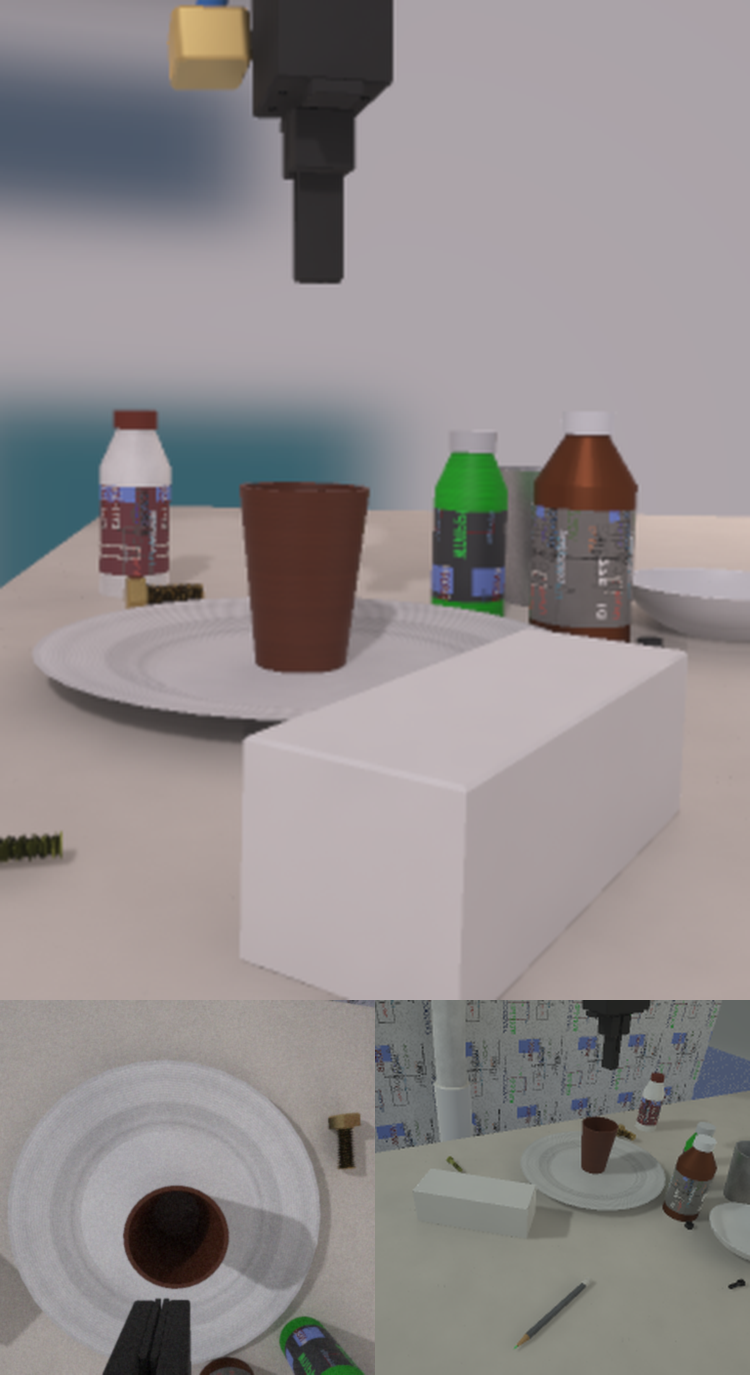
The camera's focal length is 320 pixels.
Input: distance camera the plate seen at 143,1153
(in inches)
Output: 11.0
Input: What's the depth of the bolt seen at 345,1136 in this frame in inches?
Output: 10.6
Input: Determine whether the cup seen at 176,1236 is positioned at a distance of less than 7 in from the camera.
Output: no
Input: distance camera pixel 225,1093
(in inches)
Output: 10.5
Input: Please report the distance between the lens and pixel 324,1202. (in inches)
Output: 11.5
Input: For this image, determine the depth of pixel 252,1299. (in inches)
Output: 11.3
